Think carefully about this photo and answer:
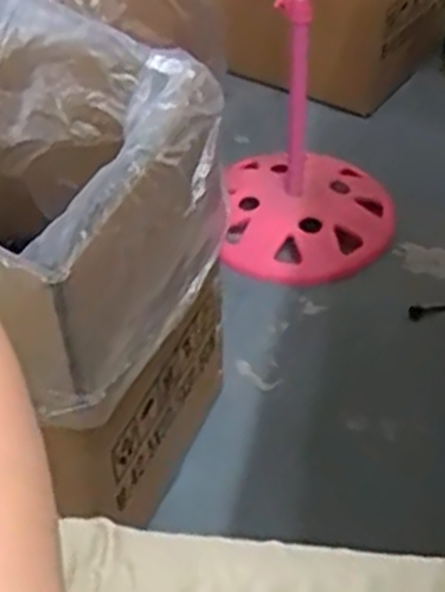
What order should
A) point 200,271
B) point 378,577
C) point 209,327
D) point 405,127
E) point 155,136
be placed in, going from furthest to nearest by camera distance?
point 405,127
point 209,327
point 200,271
point 155,136
point 378,577

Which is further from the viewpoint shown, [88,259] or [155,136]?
[155,136]

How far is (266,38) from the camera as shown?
1587 millimetres

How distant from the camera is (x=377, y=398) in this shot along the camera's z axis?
120.7 cm

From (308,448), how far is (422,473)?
0.451 ft

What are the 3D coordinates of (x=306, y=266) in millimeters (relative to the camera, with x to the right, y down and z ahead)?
(123, -45, 1358)

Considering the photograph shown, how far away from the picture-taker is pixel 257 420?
1.186 metres

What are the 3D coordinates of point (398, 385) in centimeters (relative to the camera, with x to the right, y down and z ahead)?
(22.6, 11.3, 121.4)

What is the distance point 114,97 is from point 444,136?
0.915 m

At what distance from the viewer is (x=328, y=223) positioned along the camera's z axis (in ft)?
4.526

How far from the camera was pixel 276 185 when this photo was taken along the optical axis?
1462mm

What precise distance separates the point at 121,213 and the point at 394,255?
697 millimetres

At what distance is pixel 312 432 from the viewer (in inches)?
46.34

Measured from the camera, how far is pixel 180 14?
48.17 inches

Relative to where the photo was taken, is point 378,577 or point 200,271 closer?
point 378,577

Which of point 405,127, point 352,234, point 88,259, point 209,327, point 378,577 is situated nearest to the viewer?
point 378,577

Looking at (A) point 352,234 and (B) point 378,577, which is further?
(A) point 352,234

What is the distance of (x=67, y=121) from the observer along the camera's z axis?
0.920 m

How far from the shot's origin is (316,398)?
1.209m

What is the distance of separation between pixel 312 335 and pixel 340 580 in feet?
2.869

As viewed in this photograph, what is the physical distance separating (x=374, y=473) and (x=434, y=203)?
70.2 cm

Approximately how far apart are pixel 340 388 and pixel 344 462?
0.108 meters

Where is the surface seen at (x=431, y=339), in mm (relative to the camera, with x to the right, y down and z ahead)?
(280, 56, 1253)
